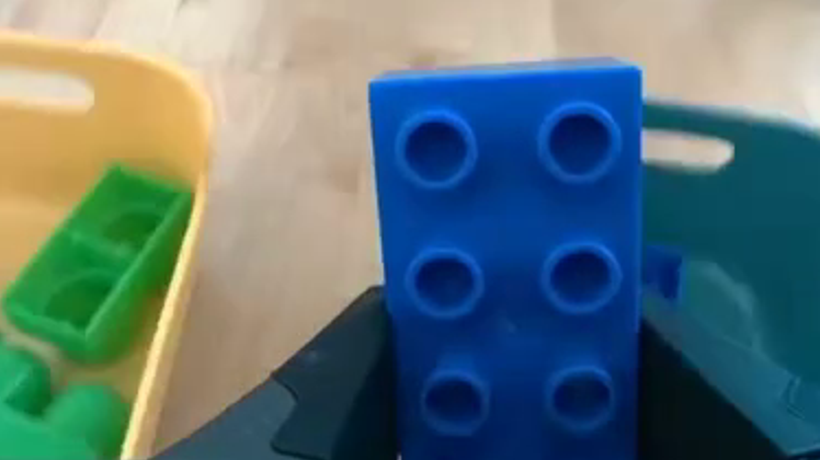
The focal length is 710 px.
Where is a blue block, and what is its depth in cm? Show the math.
Pixel: (507, 143)
Edges: (388, 311), (640, 294)
Apparent size = sqrt((640 - 388)^2 + (311 - 294)^2) = 253 px
Real size: about 3.2 cm
Distance = focal length * real size / apparent size = 710 * 3.2 / 253 = 9.0 cm
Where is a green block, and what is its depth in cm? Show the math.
Pixel: (88, 281)
Edges: (54, 345), (147, 176)
Apparent size = sqrt((147 - 54)^2 + (345 - 176)^2) = 193 px
Real size: about 6.5 cm
Distance = focal length * real size / apparent size = 710 * 6.5 / 193 = 23.9 cm
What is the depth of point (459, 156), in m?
0.086
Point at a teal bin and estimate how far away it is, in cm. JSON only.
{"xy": [770, 220], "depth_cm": 27.5}
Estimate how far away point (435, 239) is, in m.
0.089
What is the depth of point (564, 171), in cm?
8.4
